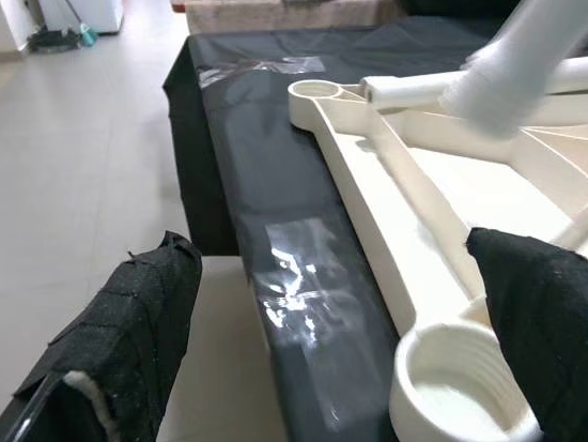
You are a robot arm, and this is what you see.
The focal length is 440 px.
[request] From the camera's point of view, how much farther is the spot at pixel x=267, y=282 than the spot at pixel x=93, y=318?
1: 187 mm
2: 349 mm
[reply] 1
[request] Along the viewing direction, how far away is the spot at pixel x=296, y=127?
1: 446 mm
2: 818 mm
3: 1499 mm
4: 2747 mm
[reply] 1
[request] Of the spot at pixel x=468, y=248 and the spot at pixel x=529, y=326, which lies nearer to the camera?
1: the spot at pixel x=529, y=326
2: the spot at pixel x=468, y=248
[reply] 1
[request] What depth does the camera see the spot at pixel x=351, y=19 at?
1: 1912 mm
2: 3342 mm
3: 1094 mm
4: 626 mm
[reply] 3
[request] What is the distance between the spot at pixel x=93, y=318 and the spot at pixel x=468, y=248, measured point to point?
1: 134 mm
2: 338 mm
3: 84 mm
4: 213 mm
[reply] 3
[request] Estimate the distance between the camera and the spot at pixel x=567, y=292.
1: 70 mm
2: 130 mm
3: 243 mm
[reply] 1
